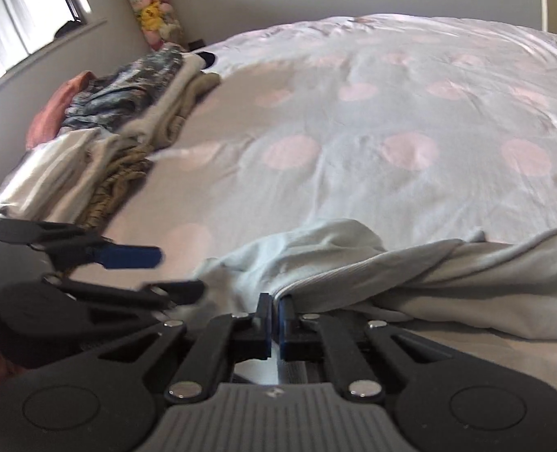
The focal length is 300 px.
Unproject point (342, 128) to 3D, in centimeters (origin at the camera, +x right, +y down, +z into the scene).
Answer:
(8.9, -13.5, 40.0)

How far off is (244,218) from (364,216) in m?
0.128

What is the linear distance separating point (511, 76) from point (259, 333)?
63.1 centimetres

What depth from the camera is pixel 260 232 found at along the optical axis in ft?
1.023

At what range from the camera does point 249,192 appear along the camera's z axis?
360 mm

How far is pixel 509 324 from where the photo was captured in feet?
0.543

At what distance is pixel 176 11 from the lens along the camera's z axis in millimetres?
1737

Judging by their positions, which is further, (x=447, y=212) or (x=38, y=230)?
(x=447, y=212)

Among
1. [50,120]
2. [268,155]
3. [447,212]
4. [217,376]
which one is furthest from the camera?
[50,120]

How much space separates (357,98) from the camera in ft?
1.472

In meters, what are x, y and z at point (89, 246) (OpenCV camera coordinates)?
(-0.133, 0.014, 0.186)

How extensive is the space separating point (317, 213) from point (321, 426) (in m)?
0.270

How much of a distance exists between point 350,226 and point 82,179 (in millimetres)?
402

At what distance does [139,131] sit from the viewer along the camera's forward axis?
1.551ft

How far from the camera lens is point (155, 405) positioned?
4.8 cm

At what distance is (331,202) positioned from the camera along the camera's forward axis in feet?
1.031

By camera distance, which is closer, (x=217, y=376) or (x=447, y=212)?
(x=217, y=376)

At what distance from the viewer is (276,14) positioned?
1612 millimetres

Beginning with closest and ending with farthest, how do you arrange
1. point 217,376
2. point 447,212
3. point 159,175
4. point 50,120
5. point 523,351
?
1. point 217,376
2. point 523,351
3. point 447,212
4. point 159,175
5. point 50,120

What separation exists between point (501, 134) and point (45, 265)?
48.0 cm

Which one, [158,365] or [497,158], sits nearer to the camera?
[158,365]

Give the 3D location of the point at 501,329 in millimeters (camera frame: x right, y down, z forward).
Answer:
(161, 74, 168)

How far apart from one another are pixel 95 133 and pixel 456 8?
185.4cm
